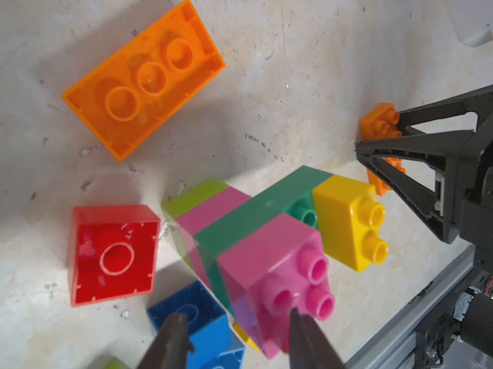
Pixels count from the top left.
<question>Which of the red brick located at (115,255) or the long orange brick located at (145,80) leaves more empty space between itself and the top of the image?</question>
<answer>The red brick</answer>
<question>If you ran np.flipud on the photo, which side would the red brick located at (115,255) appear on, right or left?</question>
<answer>Left</answer>
